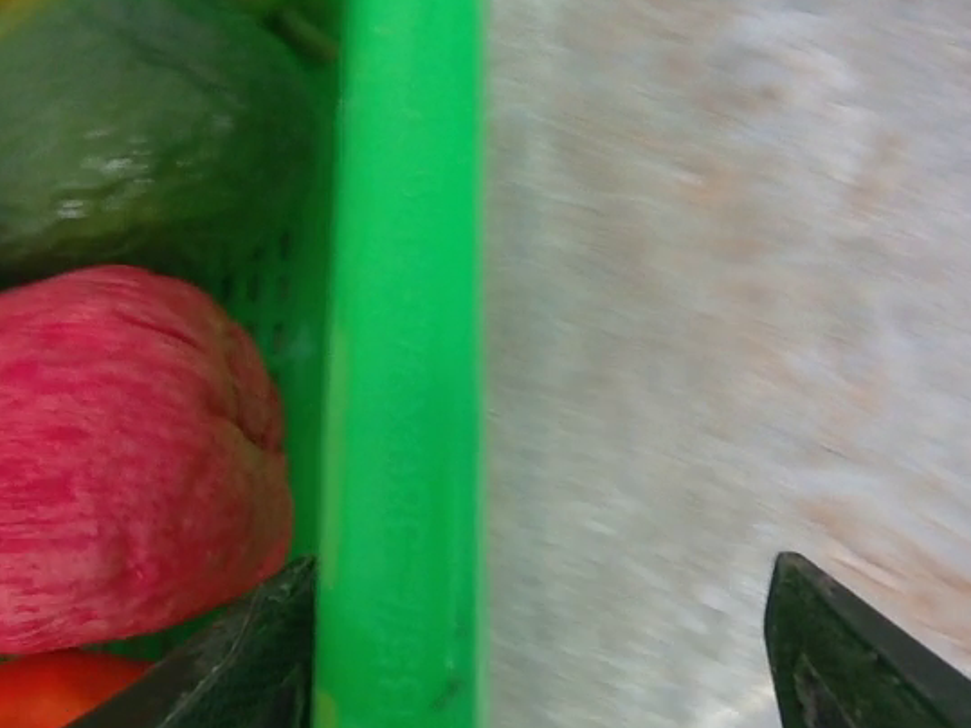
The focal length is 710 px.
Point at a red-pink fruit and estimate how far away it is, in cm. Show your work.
Position in the image: (123, 507)
Opposite edges: (122, 267), (122, 637)
Size in pixels = 637 - 267 = 370 px
Actual size ~ 5.7 cm
Distance = focal length * actual size / size in pixels = 710 * 5.7 / 370 = 10.9 cm
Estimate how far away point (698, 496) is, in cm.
17.3
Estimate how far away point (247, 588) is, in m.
0.124
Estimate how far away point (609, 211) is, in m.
0.187
